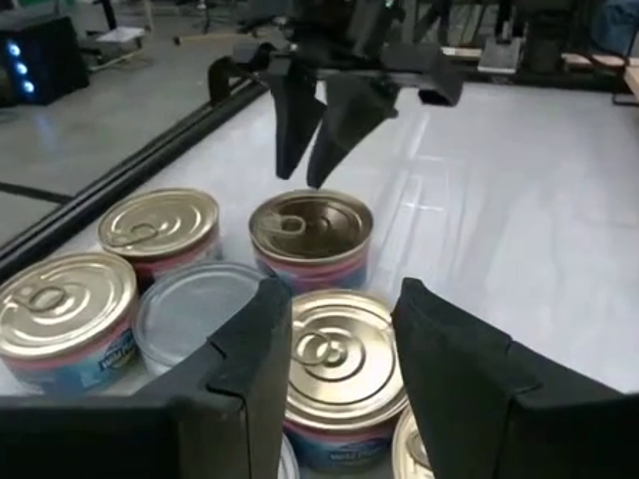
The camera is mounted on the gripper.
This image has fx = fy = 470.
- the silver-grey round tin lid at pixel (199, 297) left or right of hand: left
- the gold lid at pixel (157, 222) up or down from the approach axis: down
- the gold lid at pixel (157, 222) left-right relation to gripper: left
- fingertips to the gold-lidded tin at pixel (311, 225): 0.21 metres
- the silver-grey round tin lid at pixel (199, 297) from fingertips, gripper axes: left 0.07 metres; down 0.08 metres; forward 0.16 metres
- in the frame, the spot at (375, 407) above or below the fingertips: below
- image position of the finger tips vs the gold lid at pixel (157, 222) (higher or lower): lower
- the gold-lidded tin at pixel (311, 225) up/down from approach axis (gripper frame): down 0.05 metres
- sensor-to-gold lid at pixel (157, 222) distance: 0.34 metres
